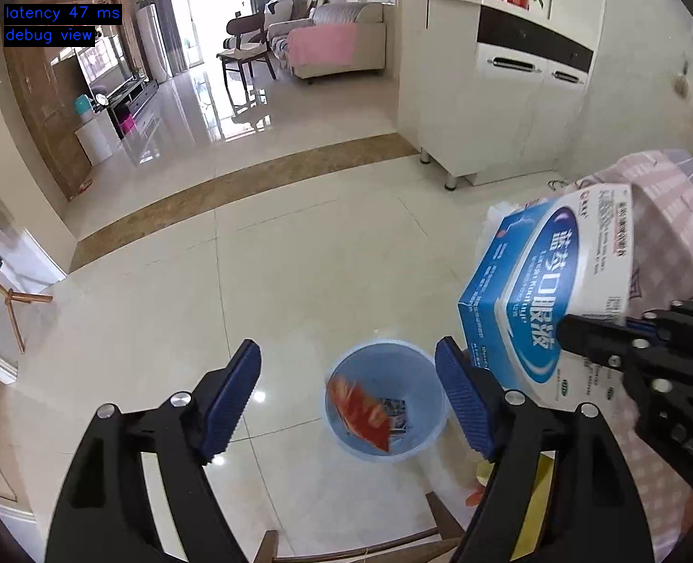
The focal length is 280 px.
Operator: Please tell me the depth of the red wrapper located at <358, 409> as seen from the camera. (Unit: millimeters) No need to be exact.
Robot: 606 mm.
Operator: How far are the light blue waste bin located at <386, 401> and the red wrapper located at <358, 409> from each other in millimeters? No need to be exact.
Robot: 76 mm.
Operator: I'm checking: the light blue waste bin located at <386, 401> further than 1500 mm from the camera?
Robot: Nope.
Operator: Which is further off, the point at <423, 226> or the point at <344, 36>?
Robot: The point at <344, 36>.
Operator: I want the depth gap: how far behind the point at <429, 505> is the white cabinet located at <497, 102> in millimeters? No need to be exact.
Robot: 322 mm.
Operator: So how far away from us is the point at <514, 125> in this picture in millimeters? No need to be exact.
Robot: 929 mm.
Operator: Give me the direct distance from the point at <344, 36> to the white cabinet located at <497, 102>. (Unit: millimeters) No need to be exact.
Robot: 1714 mm.
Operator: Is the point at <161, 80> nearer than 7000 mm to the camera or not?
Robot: Yep.
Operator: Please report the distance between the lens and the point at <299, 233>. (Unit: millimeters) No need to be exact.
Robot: 1034 mm.
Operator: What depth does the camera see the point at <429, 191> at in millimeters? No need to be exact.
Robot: 1147 mm.
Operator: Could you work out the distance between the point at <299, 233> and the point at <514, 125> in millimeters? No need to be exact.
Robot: 1028 mm.
